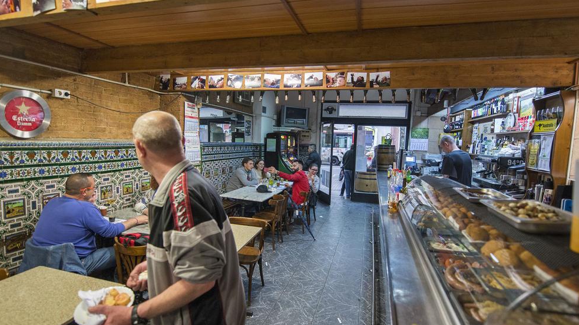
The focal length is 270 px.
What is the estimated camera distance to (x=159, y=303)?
1.21 metres

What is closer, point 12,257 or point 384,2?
point 384,2

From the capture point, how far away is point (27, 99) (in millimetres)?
3047

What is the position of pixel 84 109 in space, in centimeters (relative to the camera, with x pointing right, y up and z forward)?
(-275, 73, 366)

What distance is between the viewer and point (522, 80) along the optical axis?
11.3ft

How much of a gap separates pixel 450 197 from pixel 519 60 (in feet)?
7.82

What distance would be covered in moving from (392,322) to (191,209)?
122 centimetres

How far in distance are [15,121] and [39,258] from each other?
155cm

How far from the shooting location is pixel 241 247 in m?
2.58

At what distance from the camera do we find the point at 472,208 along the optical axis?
1.87 m

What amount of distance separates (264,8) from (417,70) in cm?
256

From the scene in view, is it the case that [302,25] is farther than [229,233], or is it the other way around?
[302,25]

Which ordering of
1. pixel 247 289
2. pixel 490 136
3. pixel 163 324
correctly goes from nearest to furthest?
1. pixel 163 324
2. pixel 247 289
3. pixel 490 136

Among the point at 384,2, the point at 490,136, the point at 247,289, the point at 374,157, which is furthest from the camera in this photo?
the point at 374,157

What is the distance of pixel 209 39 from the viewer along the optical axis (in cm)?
308

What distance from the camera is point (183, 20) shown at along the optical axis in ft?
8.21

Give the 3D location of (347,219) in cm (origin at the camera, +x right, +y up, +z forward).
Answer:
(141, -136, 657)

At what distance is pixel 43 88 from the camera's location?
3213mm

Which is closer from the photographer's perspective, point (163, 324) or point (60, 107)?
point (163, 324)

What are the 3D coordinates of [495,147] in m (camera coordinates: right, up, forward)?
(4.49, 0.33, 5.84)

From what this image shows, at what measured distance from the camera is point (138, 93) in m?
4.52

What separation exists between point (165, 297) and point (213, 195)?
47 centimetres

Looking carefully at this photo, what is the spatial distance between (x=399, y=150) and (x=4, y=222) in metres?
7.49
